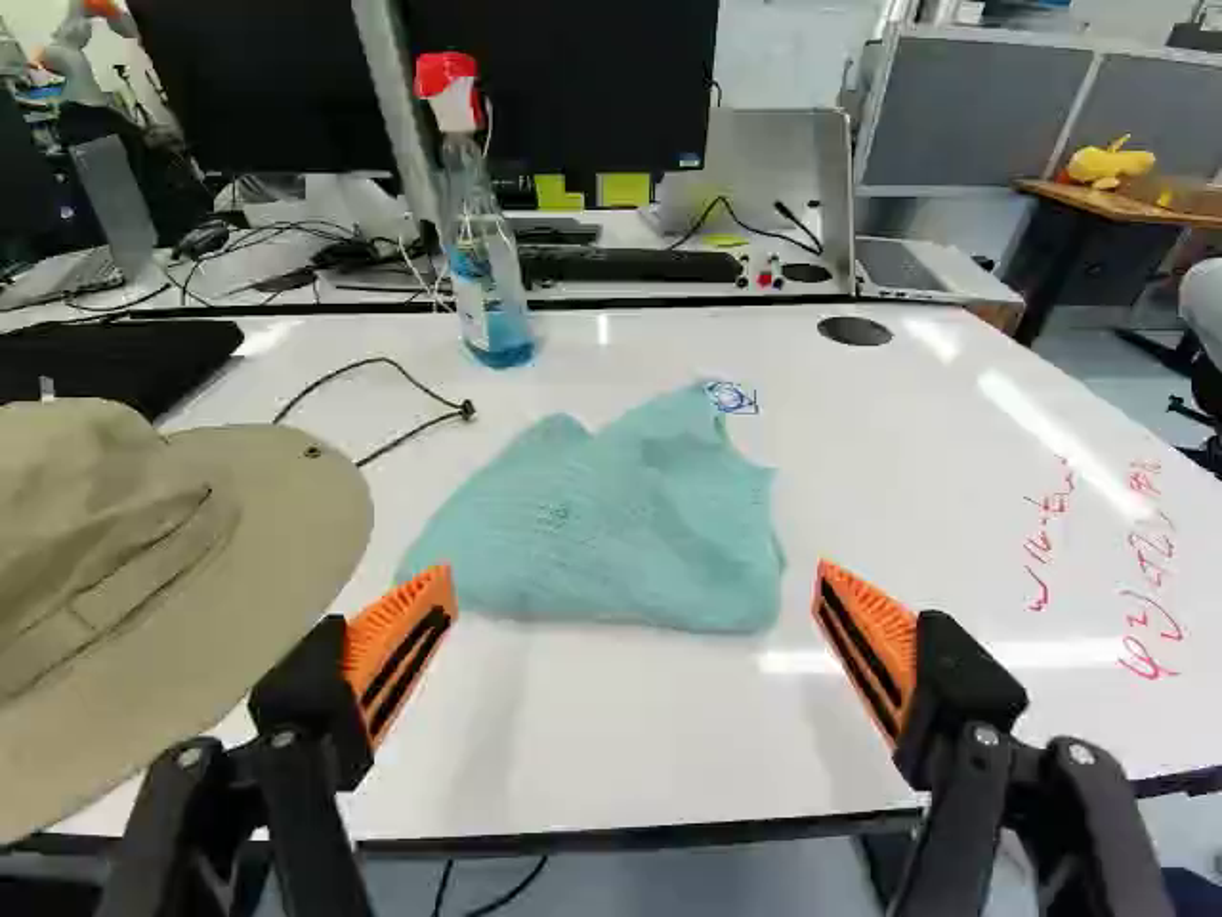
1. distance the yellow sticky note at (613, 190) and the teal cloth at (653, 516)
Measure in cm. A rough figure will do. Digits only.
63
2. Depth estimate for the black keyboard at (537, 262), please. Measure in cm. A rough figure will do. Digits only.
69
